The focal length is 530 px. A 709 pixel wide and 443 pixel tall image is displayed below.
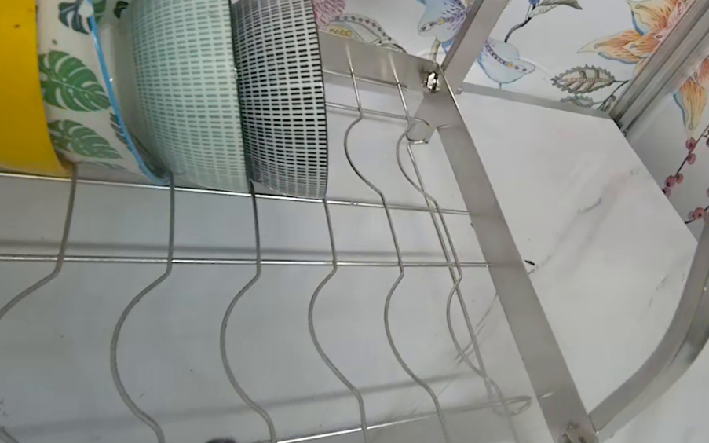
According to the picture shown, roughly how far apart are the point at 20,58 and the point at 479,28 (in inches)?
10.33

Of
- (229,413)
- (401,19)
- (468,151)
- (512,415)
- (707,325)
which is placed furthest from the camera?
(401,19)

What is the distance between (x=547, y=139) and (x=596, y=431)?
0.34 meters

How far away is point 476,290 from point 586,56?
38.6 centimetres

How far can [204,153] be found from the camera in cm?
25.8

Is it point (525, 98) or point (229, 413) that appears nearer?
point (229, 413)

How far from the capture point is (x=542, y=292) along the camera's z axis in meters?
0.39

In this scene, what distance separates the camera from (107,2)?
23.7cm

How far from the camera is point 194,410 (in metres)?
0.27

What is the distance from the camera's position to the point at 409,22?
525mm

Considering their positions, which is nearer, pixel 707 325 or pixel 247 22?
pixel 707 325

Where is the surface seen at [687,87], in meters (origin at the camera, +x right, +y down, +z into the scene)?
(0.425, -0.161, 0.588)

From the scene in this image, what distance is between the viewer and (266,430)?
0.27 metres

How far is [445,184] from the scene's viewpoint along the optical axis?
0.42 metres

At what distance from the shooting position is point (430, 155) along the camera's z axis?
17.06 inches

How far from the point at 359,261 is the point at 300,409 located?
0.09 meters

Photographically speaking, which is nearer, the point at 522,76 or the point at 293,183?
the point at 293,183

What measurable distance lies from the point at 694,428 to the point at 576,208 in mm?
199

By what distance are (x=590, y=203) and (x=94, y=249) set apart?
39.6 cm

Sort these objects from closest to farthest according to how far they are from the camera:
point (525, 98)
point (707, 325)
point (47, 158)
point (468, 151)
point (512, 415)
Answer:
1. point (707, 325)
2. point (47, 158)
3. point (512, 415)
4. point (468, 151)
5. point (525, 98)

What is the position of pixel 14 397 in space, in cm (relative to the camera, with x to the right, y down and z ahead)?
(-12.6, 6.3, 25.8)

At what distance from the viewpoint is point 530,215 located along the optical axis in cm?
44.0

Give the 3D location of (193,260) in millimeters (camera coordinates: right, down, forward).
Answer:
(-78, 17, 310)
